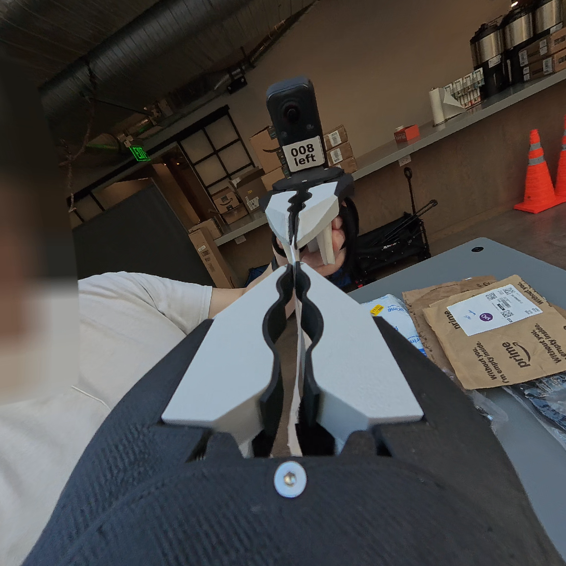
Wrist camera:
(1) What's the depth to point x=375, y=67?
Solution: roughly 404.4 cm
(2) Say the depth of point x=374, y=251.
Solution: roughly 254.6 cm
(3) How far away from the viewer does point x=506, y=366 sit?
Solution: roughly 51.4 cm
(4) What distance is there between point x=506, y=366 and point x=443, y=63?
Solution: roughly 522.4 cm
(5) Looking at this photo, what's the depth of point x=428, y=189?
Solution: roughly 270.3 cm
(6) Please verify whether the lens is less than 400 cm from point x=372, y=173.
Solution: yep
